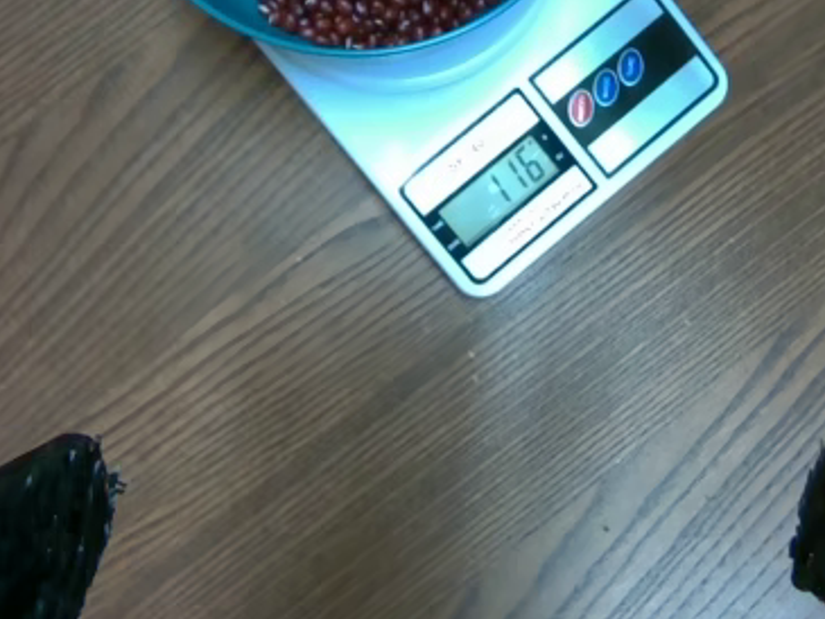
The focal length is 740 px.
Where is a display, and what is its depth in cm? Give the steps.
Position in the image: (518, 175)
Endpoints: (455, 229), (545, 151)
Size in pixels = sqrt((545 - 455)**2 + (229 - 151)**2) = 119 px
Physical size ~ 5.2 cm
Distance = focal length * physical size / size in pixels = 740 * 5.2 / 119 = 32.3 cm
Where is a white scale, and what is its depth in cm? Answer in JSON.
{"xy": [502, 125], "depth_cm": 31.3}
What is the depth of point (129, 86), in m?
0.33
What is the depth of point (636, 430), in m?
0.33
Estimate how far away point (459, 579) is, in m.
0.32
